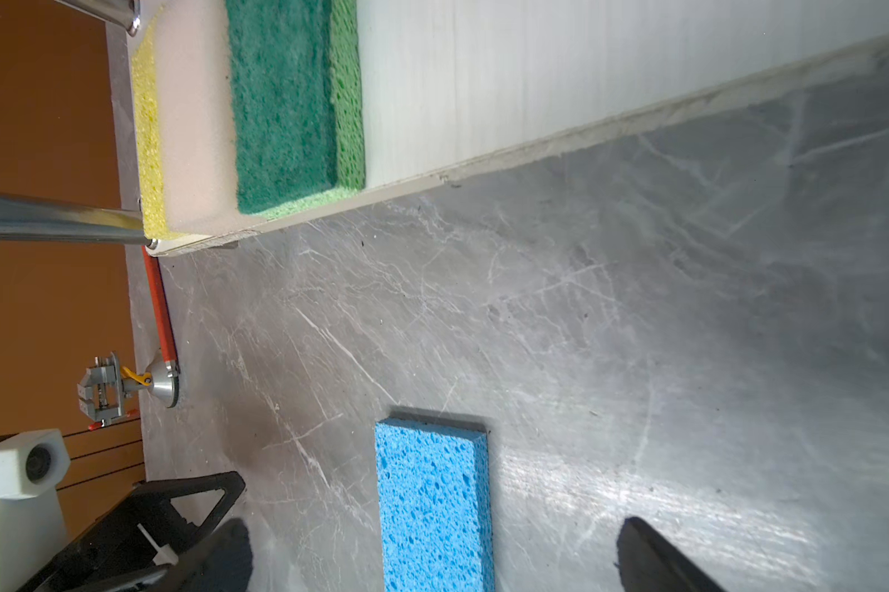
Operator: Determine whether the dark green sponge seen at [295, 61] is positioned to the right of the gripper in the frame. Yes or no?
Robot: No
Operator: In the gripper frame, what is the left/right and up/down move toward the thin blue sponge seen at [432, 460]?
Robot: The alignment correction needed for the thin blue sponge seen at [432, 460] in the tool frame is 0.3 centimeters to the left and 7.6 centimeters down.
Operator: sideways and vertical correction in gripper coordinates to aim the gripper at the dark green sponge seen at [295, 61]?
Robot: It's 6.0 centimeters to the left and 11.0 centimeters up.
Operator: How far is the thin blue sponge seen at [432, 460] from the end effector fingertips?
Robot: Close to 12.7 centimeters.
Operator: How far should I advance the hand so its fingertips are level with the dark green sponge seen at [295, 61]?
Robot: Roughly 12.3 centimeters.
